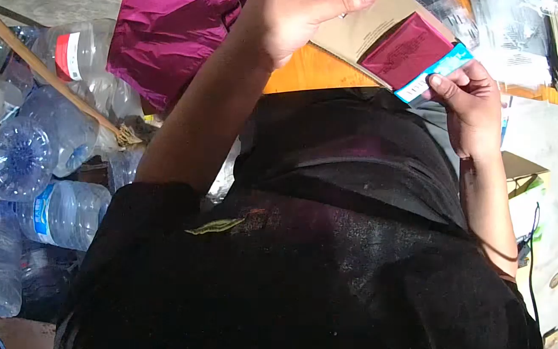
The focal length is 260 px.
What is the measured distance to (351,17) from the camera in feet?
0.73

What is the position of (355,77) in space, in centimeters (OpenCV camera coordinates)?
(10.3, -13.3, 32.8)

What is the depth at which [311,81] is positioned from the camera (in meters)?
0.34

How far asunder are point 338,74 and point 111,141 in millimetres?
953

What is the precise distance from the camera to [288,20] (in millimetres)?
193

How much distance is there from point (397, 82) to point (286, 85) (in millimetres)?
149

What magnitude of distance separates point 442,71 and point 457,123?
0.06m

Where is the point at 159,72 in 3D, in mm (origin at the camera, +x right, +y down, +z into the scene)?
(-194, -170, 374)

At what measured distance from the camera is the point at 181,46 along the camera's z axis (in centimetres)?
35.0

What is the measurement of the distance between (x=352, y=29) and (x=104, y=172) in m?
1.12

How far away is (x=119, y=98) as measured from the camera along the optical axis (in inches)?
38.36

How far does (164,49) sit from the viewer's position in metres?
0.35

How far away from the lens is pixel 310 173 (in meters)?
0.27

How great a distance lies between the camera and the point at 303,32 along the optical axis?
0.20 m

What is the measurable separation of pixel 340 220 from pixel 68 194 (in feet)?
3.30

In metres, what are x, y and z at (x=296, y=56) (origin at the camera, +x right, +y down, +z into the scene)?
(0.025, -0.162, 0.334)

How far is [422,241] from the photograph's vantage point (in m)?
0.21
